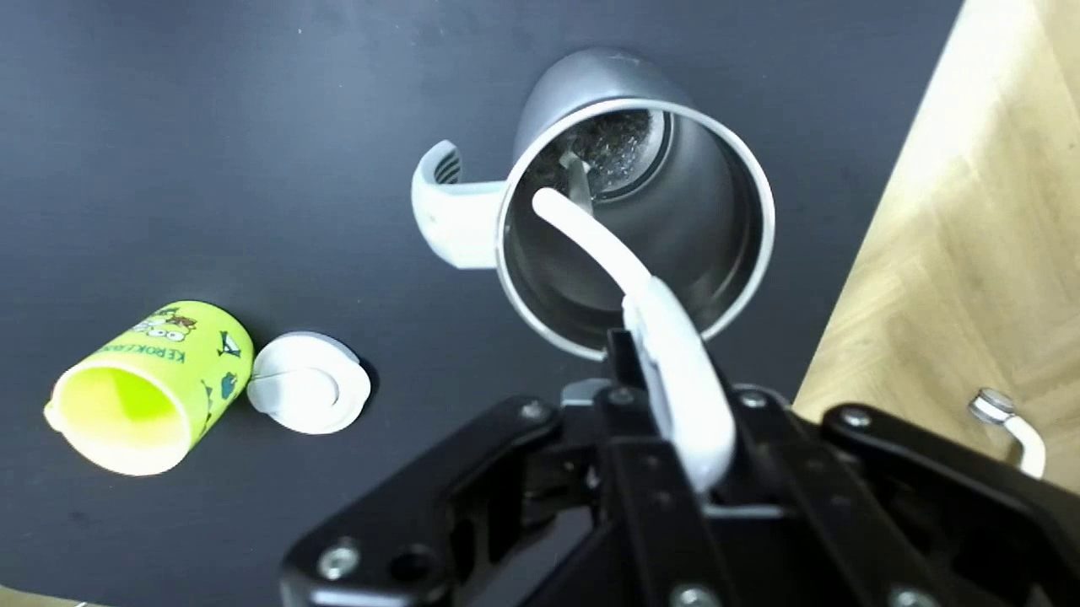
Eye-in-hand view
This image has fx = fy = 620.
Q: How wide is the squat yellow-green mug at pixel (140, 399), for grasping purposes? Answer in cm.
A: 8.2 centimeters
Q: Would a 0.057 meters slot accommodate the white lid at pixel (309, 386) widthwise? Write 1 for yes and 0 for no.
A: 0
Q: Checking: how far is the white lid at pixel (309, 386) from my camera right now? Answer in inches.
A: 18.4 inches
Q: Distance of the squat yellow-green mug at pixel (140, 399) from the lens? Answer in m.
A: 0.448 meters
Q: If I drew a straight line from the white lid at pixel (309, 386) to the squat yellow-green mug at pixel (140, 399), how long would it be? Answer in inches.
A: 4.6 inches
